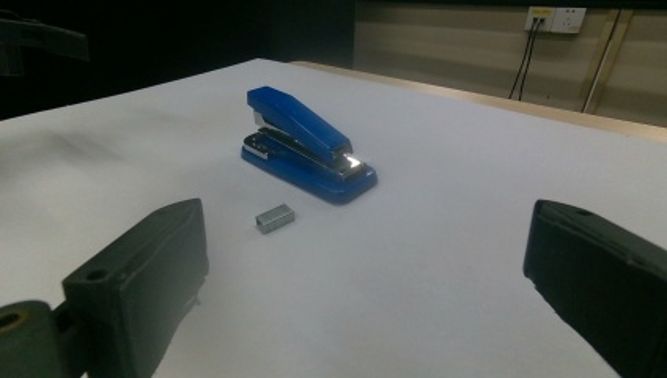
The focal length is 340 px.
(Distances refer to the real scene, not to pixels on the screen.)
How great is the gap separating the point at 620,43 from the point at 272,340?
4.890ft

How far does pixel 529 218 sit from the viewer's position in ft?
0.761

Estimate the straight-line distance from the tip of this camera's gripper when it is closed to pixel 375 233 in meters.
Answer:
0.117

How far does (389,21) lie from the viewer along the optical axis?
154.7 cm

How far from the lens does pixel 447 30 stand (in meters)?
1.416

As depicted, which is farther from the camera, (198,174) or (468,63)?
(468,63)

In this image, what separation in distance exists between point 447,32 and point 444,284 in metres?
1.478

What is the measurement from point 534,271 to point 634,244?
0.075ft

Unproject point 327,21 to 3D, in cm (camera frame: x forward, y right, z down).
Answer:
(137.8, -2.0, -67.6)

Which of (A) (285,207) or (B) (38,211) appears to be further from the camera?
(B) (38,211)

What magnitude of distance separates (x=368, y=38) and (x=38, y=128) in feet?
4.883

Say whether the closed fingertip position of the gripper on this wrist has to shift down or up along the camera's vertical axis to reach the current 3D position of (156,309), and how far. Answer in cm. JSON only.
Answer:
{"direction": "down", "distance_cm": 1.7}

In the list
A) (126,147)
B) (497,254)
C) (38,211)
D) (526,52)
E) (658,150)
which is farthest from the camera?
(526,52)

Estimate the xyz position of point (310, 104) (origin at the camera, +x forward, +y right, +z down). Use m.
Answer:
(0.440, -0.029, -0.108)

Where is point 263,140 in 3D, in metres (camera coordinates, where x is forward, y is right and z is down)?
(0.310, -0.063, -0.043)

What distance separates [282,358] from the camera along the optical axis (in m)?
0.156

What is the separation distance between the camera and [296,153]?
284 mm

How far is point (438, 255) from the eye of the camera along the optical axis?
0.206 m

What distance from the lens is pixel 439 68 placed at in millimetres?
1507

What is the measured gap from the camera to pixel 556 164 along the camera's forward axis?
0.289 meters

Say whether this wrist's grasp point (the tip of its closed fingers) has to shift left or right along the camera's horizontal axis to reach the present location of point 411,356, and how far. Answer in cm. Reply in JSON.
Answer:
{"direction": "right", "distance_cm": 2.7}

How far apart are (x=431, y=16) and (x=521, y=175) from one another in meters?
1.382

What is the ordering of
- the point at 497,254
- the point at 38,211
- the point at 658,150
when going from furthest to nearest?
1. the point at 658,150
2. the point at 38,211
3. the point at 497,254

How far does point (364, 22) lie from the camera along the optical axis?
1624 millimetres

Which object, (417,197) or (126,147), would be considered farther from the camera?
(126,147)

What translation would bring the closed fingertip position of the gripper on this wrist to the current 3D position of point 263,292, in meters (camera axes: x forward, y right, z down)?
(0.076, -0.047, 0.051)

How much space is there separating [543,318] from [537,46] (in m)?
1.409
